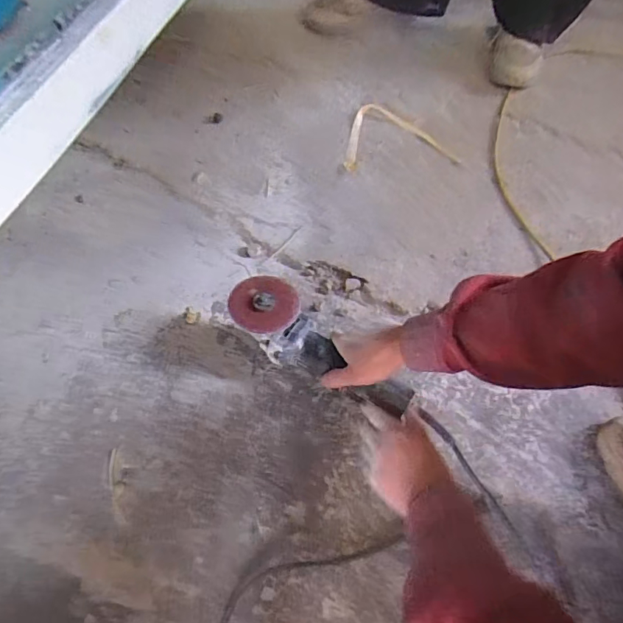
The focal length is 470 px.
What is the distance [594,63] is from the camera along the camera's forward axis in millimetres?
1088

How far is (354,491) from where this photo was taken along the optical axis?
0.601 meters

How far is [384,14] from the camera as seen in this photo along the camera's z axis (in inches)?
44.21

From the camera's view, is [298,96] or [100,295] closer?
[100,295]

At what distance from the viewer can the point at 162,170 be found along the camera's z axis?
35.39 inches

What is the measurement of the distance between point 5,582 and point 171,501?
19.8cm

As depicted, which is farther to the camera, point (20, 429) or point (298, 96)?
point (298, 96)

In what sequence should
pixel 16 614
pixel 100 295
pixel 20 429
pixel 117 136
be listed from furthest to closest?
pixel 117 136 > pixel 100 295 > pixel 20 429 > pixel 16 614

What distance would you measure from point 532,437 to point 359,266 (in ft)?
1.194

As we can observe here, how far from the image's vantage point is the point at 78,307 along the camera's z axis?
28.34 inches

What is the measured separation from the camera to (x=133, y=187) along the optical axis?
2.868 ft

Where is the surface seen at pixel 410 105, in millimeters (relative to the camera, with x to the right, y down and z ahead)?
(207, -432, 1013)

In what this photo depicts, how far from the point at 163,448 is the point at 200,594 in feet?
0.588

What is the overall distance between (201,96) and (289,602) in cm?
90.9

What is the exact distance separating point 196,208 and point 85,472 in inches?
18.93

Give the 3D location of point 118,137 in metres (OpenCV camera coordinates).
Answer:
(-0.385, -0.347, 0.932)

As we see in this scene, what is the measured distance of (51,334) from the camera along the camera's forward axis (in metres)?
0.690

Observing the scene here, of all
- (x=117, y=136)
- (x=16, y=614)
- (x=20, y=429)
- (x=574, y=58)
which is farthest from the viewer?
(x=574, y=58)

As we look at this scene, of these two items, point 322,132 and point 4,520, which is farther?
point 322,132

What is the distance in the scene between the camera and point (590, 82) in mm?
1060

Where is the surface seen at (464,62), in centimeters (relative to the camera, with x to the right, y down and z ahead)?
(35.9, -58.7, 114.5)

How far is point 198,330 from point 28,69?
1.584 feet

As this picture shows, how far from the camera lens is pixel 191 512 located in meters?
0.567
